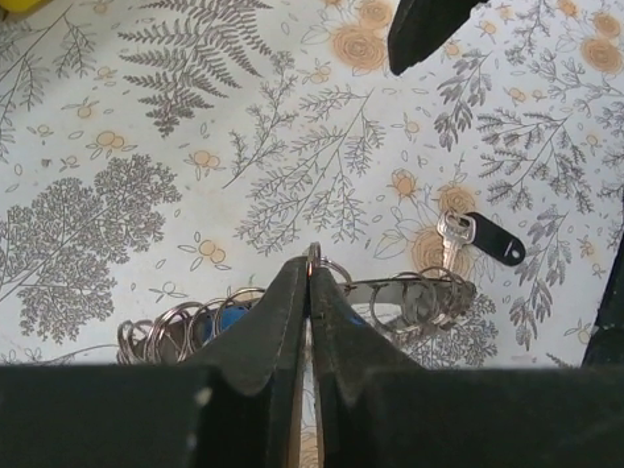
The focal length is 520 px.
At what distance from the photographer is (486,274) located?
33.4 centimetres

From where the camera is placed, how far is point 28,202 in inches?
11.62

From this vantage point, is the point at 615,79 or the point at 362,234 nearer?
the point at 362,234

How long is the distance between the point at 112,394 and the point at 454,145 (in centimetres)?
36.3

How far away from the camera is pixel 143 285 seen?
0.951 feet

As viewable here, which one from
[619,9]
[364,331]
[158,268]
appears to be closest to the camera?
[364,331]

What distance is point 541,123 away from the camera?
39.4 centimetres

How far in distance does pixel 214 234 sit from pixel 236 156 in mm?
56

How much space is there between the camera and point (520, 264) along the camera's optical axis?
0.342 meters

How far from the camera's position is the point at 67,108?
323 mm

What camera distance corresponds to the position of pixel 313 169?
1.113 feet

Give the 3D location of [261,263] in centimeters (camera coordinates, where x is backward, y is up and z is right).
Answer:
(-30.8, -1.7, -3.0)

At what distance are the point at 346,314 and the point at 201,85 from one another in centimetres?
28.5

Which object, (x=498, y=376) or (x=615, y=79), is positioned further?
(x=615, y=79)

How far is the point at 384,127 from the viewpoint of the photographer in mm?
363

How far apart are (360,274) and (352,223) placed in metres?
0.034

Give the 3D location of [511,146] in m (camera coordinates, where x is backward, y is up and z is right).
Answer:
(-0.379, 0.064, 0.147)
